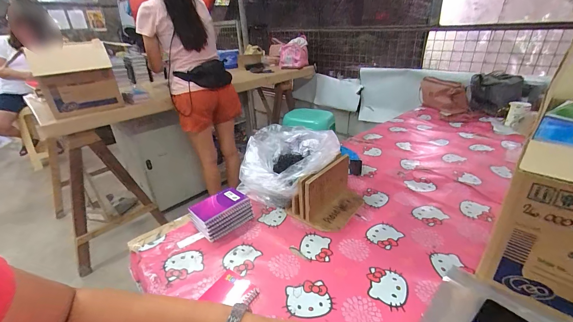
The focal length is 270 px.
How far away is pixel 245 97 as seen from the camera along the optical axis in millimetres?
1910

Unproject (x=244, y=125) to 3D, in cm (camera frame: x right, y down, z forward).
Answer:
(-34.6, -28.8, 218.4)

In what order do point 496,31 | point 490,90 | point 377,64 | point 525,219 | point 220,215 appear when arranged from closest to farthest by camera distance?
point 525,219 < point 220,215 < point 490,90 < point 496,31 < point 377,64

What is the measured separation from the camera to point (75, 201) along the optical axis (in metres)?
1.305

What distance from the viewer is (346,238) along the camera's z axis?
62.3cm

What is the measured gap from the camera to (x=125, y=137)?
1.727 meters

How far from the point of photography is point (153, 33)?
1331 millimetres

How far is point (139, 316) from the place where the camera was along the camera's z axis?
32.7 centimetres

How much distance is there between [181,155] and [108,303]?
57.42 inches

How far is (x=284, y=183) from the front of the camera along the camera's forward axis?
65.7 centimetres

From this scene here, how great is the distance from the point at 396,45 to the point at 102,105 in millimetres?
1743

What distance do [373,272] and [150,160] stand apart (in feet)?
5.350

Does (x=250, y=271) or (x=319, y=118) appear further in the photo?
(x=319, y=118)

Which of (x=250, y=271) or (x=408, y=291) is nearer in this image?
(x=408, y=291)

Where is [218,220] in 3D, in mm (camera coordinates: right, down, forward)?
(-164, 144, 641)

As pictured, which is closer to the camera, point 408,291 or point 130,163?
point 408,291

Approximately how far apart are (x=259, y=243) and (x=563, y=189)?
0.540 metres

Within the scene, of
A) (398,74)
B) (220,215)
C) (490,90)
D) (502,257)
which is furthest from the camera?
(398,74)

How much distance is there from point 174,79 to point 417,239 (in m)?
1.307

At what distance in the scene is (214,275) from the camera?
553 mm

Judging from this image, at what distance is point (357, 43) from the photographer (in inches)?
79.50

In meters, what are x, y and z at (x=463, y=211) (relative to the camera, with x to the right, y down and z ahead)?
(0.455, 0.130, 0.686)

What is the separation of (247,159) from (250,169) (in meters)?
0.035
